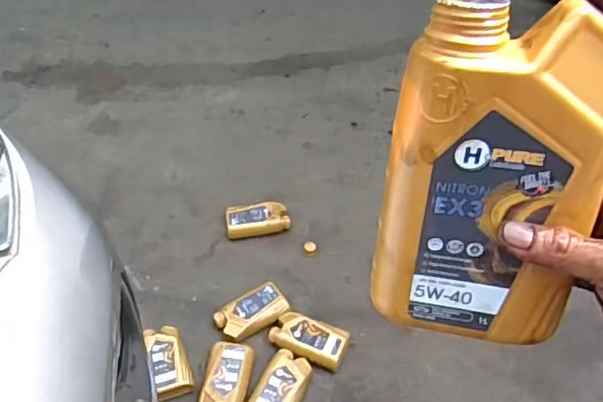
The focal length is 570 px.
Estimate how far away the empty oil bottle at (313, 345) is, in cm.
160.6
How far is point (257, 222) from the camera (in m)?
1.891
